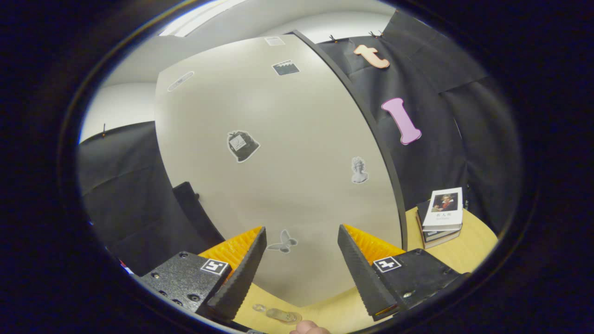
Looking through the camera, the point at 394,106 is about 0.622 meters away.
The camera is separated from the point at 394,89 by 0.613 meters.
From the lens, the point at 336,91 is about 0.260 meters away.
